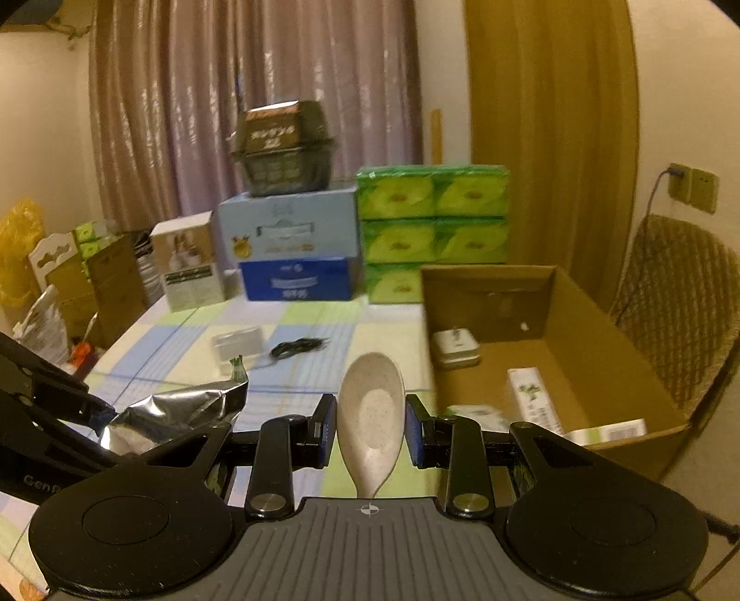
(1) Say the depth of the pale spoon at (370, 416). Roughly is fine.
Solution: roughly 0.15 meters
(2) Relative to the open cardboard box at (601, 324), how far back does the point at (390, 261) sit? Roughly is fine.
Solution: roughly 0.29 meters
(3) Is the point at (529, 403) in excess of 0.8 meters from the lens? Return a boolean.
Solution: false
(4) What's the distance from my viewpoint to the point at (593, 231)? Roughly is fine.
Solution: roughly 0.79 meters
